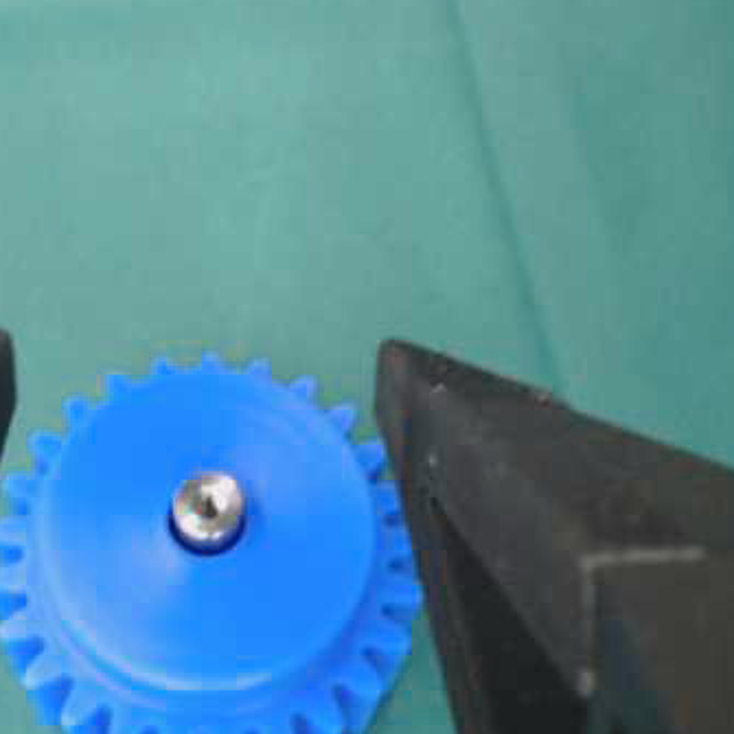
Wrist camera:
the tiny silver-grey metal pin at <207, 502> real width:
1.2 cm
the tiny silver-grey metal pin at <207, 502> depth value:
24.7 cm
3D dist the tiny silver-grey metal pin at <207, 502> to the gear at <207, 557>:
0.9 cm
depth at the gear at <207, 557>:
24.6 cm
